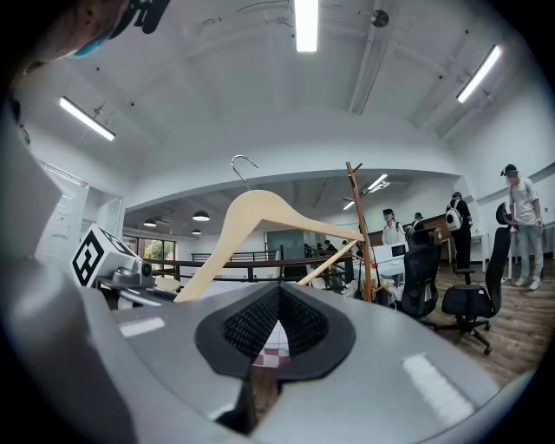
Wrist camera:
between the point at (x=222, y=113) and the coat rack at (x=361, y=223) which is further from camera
point at (x=222, y=113)

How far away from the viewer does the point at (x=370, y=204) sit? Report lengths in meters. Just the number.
5.612

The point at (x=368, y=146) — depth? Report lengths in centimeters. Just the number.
170.8

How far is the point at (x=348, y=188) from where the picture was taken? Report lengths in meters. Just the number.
5.016

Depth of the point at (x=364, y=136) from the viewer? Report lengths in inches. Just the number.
69.2

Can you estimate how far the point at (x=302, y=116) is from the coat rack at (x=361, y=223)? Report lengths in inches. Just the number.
84.1

